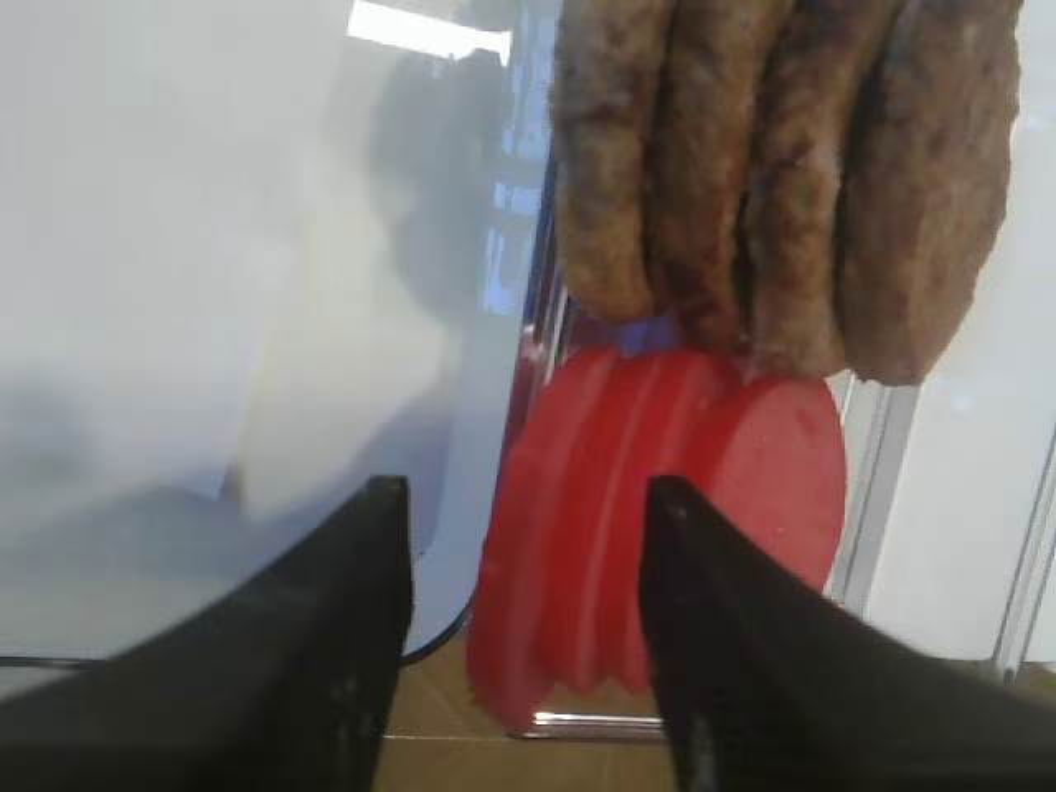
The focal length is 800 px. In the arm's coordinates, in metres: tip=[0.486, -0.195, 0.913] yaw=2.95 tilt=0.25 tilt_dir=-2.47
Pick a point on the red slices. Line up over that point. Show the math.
Red slices: pixel (617, 454)
Where the gripper would land: (512, 495)
Offset right in the image ≈ 0.023 m
Offset up in the image ≈ 0.002 m
Image right, in the arm's axes = (cos(yaw), sin(yaw)) = (cos(2.95), sin(2.95)) = (-0.982, 0.190)
Image up, in the arm's axes = (-sin(yaw), cos(yaw)) = (-0.190, -0.982)
Move = offset right × image right + offset up × image up = 0.023 × (-0.982, 0.190) + 0.002 × (-0.190, -0.982) = (-0.023, 0.002) m
New position = tip + move = (0.486, -0.195) + (-0.023, 0.002) = (0.463, -0.193) m
Length of the move = √((-0.023)² + 0.002²) = 0.023 m
Lined up already (within 0.02 m)? 0.023 ≥ 0.02, so no
